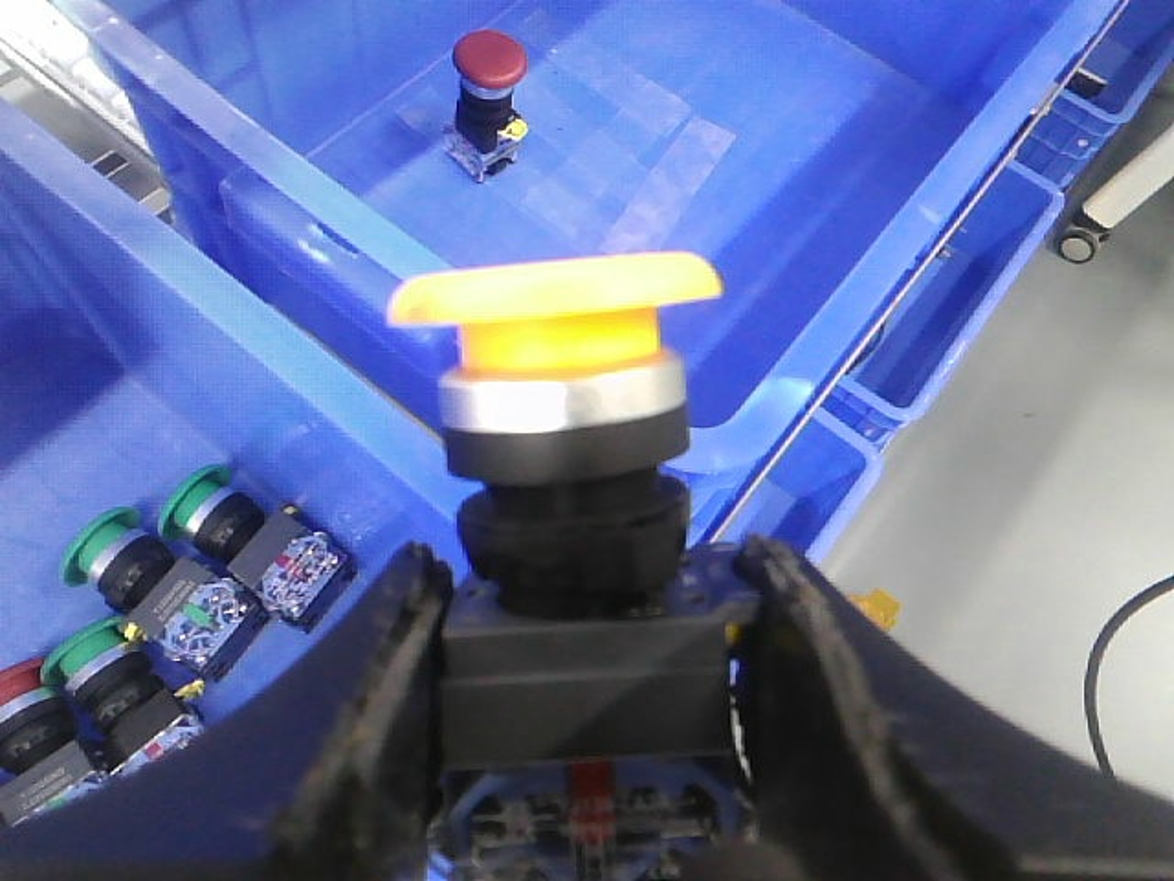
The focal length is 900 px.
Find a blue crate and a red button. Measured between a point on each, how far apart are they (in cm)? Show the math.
Blue crate: at (1119, 63), depth ≈ 142.7 cm
Red button: at (487, 55), depth ≈ 46.7 cm
Difference across the image ≈ 95.6 cm
Depth difference = 142.7 − 46.7 = 96.0 cm
Distance = √(difference across the image² + depth difference²) = √(95.6² + 96.0²) = 135.5 cm
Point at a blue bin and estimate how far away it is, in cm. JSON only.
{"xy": [797, 142], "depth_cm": 57.0}
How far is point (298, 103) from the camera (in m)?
0.482
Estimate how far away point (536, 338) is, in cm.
10.0
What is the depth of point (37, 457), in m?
0.417
